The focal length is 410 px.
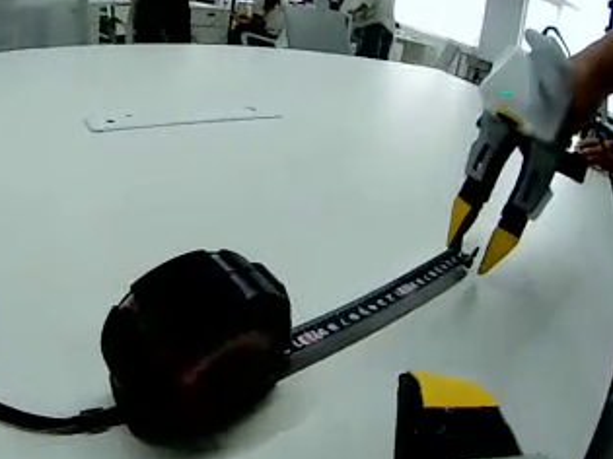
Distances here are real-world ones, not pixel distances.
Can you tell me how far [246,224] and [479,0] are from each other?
6208mm

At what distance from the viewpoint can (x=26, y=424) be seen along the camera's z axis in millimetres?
145

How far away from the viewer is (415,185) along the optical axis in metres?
0.521

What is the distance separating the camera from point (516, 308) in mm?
344

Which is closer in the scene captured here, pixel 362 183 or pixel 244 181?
pixel 244 181

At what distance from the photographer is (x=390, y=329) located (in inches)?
11.21

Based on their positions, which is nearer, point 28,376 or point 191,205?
point 28,376

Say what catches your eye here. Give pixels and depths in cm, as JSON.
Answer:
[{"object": "case", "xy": [197, 345], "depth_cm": 14.5}]

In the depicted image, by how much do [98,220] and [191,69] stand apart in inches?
24.03

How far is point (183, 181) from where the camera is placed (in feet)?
1.268

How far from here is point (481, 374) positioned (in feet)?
0.875

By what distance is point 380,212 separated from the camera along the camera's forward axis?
432mm

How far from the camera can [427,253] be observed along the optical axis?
385mm

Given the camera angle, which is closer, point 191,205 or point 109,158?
point 191,205

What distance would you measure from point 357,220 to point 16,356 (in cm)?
31.5

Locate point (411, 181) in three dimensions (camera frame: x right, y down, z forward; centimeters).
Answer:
(14.0, -5.8, 52.6)

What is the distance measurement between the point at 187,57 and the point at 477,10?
568.9 cm

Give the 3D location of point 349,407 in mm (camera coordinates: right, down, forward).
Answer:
(30, 101, 221)
